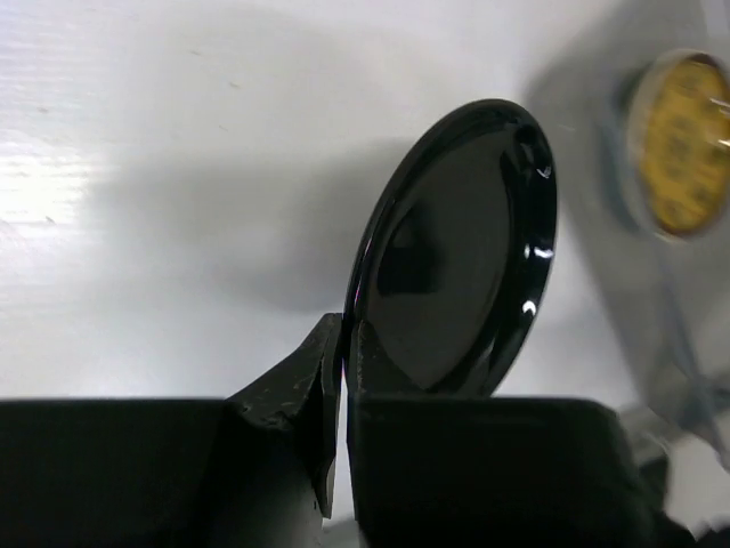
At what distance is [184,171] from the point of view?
23.2 centimetres

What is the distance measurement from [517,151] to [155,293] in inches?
7.57

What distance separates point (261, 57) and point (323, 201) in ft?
0.279

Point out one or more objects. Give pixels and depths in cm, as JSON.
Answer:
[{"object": "mustard-brown plate", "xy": [687, 147], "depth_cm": 38.2}, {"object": "black plate", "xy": [462, 244], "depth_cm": 19.7}]

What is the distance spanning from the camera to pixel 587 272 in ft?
1.312

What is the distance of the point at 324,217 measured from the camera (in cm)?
27.3

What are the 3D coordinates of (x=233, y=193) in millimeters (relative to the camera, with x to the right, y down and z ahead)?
(-72, -46, 245)

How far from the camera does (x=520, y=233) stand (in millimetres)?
224

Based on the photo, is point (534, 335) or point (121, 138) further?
point (534, 335)

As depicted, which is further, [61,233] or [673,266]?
[673,266]

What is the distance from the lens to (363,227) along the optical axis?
0.286m

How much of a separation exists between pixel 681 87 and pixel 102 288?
449 mm

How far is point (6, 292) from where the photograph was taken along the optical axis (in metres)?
0.203

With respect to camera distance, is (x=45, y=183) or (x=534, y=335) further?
(x=534, y=335)

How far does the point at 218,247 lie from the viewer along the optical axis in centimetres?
24.6

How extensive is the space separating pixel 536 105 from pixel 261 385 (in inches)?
13.16

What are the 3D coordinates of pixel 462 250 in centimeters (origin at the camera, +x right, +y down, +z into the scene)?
(4.3, -1.2, 19.9)

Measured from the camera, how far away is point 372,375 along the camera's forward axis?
0.307 feet
